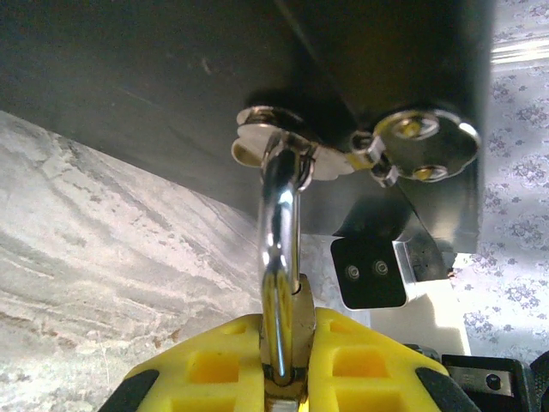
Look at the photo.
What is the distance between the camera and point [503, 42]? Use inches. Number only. 25.1
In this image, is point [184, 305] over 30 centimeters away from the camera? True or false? false
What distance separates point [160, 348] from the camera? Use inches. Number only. 4.7
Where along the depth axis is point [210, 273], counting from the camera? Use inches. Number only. 5.5
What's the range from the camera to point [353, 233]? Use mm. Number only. 160
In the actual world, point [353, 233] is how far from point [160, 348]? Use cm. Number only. 9.6
